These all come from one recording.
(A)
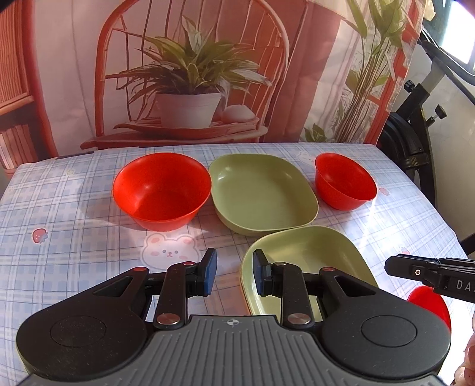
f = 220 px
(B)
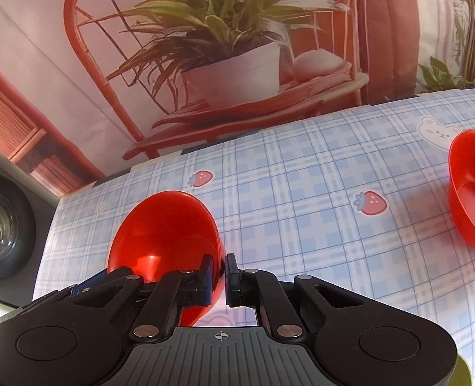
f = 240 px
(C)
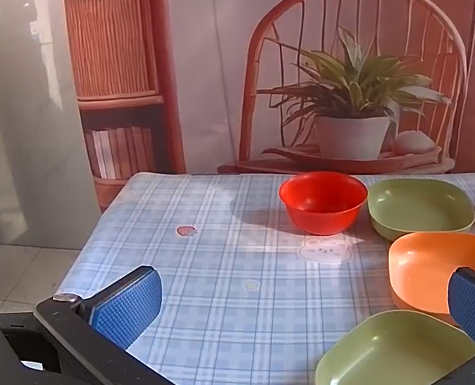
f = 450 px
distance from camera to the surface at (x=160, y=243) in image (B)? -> 188 mm
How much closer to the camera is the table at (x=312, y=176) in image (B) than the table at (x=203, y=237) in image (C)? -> 370 mm
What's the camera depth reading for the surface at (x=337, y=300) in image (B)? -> 73 mm
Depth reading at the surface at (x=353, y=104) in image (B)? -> 378 mm
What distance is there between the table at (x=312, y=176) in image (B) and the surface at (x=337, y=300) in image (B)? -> 167 mm
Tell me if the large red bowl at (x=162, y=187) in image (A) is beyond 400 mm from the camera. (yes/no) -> no
